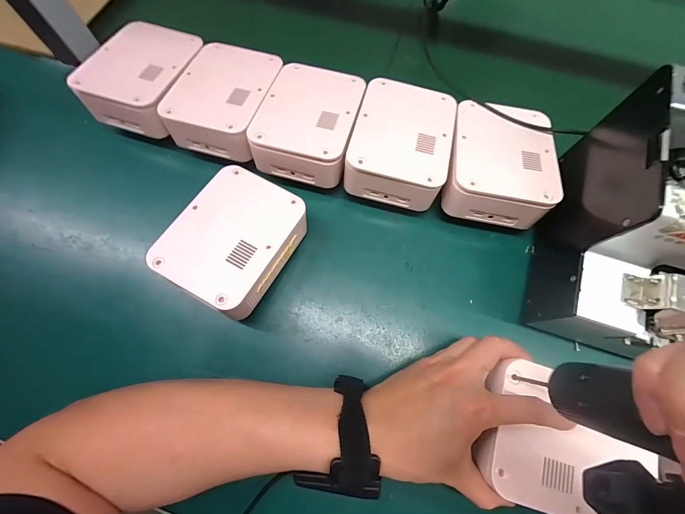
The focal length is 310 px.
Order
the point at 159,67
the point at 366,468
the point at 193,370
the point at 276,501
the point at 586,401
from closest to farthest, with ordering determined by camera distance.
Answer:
the point at 586,401 < the point at 366,468 < the point at 276,501 < the point at 193,370 < the point at 159,67

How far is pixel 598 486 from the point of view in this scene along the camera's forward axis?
167 mm

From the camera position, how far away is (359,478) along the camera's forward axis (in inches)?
8.33

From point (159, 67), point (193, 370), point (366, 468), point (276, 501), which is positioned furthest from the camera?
point (159, 67)

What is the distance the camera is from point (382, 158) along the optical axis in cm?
30.2

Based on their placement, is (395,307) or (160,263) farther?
(395,307)

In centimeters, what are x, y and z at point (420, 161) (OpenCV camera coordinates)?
(7.5, -9.3, 30.4)

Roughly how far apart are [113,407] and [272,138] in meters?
0.26

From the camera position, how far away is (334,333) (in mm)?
313

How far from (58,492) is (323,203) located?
0.30 metres

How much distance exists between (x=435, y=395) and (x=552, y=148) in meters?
0.27

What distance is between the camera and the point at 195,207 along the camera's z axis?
297 mm

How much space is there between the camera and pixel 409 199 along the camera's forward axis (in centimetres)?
31.8

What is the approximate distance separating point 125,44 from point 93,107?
0.274ft

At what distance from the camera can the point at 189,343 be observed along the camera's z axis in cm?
30.8

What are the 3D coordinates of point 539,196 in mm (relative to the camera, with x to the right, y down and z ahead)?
(180, -55, 285)

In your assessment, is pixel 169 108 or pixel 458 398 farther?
pixel 169 108

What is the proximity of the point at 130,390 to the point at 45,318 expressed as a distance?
1.626ft

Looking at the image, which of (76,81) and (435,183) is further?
(76,81)

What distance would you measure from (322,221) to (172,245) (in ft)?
0.49

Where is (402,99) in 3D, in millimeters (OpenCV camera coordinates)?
(64, -168, 333)

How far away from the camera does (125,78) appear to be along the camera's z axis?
1.085 feet

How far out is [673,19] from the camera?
51.0 centimetres
